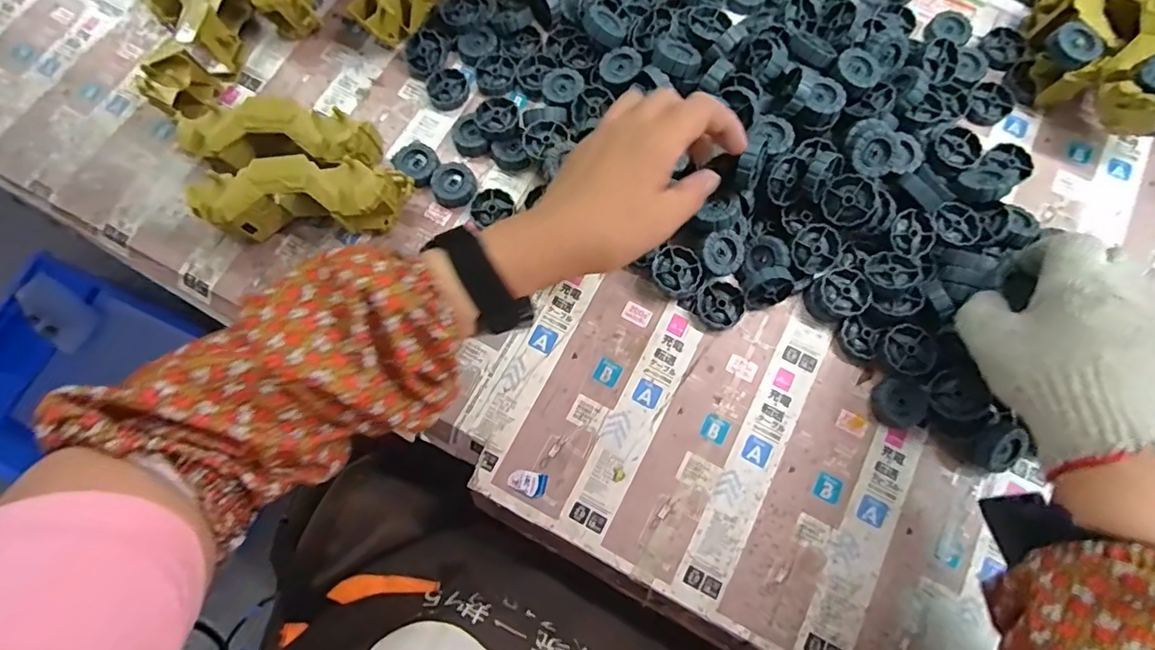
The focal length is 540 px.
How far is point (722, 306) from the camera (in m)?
0.436
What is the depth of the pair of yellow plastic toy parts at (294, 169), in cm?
46.5
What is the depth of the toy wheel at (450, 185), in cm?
47.8
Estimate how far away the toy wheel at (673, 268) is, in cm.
44.4
